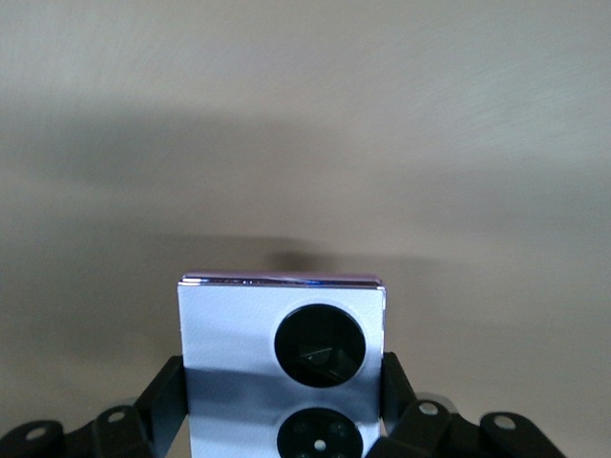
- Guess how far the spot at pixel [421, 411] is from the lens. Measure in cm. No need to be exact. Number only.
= 11
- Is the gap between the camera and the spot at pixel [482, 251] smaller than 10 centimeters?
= no
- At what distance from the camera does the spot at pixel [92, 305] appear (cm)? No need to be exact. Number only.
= 20
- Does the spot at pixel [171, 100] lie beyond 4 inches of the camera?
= yes
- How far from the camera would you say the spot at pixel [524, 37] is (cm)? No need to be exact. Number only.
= 16
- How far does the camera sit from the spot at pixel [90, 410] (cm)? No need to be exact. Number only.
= 22
